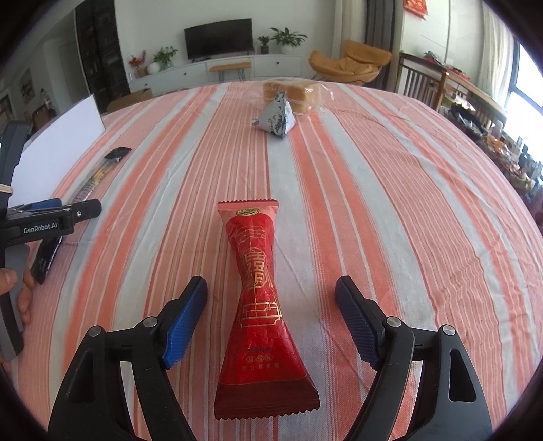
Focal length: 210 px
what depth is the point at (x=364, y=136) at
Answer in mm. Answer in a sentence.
It's about 245 mm away.
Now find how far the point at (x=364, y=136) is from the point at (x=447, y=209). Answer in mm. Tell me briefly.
Best guess: 147 mm.
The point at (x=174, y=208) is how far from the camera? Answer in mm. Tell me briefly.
About 165 mm from the camera.
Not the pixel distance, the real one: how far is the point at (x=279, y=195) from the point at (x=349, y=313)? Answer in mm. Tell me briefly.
Somewhere around 108 mm.
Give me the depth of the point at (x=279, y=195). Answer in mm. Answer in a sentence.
The point at (x=279, y=195) sits about 170 mm away.
